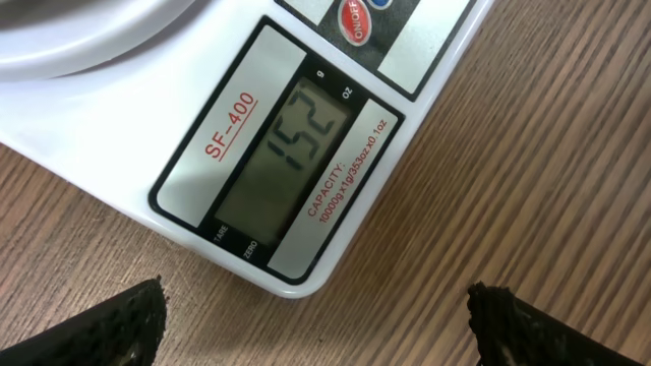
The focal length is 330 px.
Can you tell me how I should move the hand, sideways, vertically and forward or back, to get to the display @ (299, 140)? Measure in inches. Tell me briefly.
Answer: 0.3 inches left, 1.5 inches up and 1.2 inches forward.
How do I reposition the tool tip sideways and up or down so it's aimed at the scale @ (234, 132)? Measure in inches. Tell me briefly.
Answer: Adjust 1.1 inches left and 1.7 inches up.
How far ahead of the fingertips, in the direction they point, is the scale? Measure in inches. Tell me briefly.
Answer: 1.0 inches ahead.
